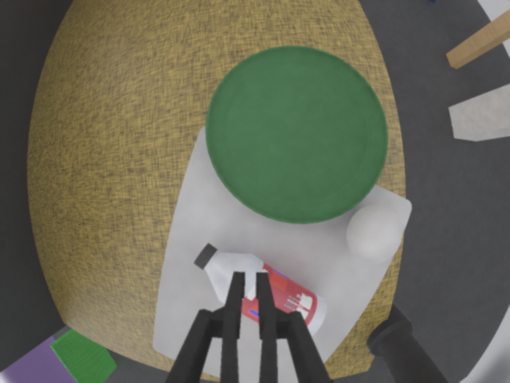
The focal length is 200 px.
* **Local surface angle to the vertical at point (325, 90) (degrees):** 90 degrees
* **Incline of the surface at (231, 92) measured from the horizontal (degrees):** 27 degrees
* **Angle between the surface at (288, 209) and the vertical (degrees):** 62 degrees
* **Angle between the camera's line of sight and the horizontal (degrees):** 84 degrees
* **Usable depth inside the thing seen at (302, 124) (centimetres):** 1.5 centimetres
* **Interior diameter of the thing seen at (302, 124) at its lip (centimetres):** 21.4 centimetres
